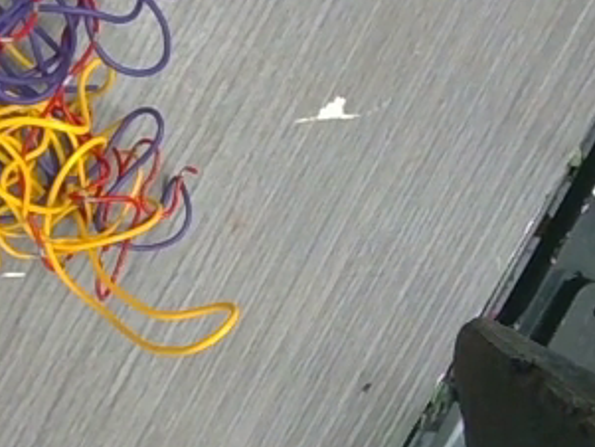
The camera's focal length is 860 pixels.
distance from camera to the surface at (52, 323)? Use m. Around 0.28 meters.
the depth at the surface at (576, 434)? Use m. Around 0.10 meters.
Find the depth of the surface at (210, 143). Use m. Around 0.29 meters.
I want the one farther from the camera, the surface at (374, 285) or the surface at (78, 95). The surface at (374, 285).
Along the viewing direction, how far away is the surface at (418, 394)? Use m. Around 0.34 meters.
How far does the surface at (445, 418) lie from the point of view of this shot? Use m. Around 0.35 meters.
